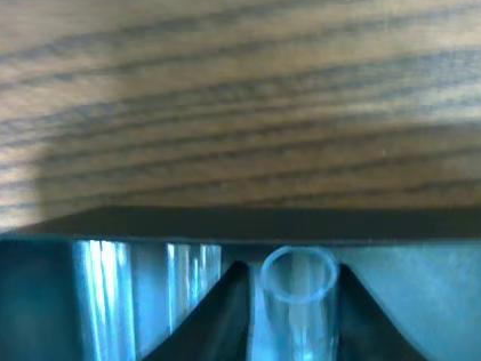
The along-axis distance from the fingertips to the tray at (269, 224) works out to one centimetre.
